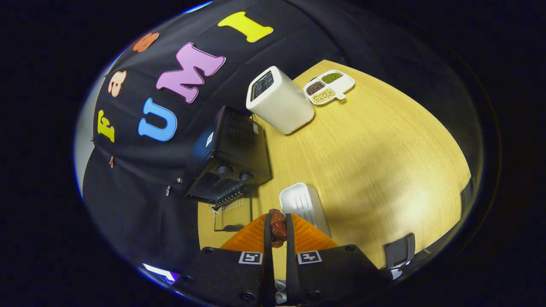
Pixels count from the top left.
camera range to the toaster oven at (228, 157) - 11 inches
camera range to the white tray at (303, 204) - 10 inches
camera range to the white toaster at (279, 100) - 12 inches
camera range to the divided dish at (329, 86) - 14 inches
